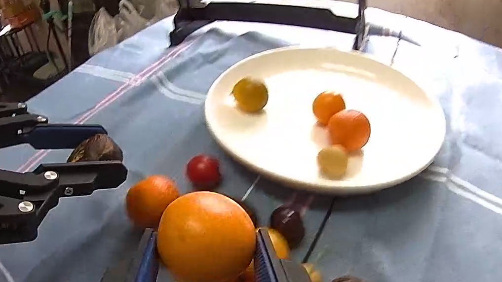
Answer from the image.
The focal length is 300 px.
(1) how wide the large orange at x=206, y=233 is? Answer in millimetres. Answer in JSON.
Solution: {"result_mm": 39}
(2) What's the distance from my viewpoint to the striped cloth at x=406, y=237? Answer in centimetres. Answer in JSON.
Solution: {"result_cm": 19.6}
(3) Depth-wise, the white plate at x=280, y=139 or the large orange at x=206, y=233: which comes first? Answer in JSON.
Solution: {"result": "large orange"}
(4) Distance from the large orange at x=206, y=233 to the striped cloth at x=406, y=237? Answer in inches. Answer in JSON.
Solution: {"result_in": 7.2}
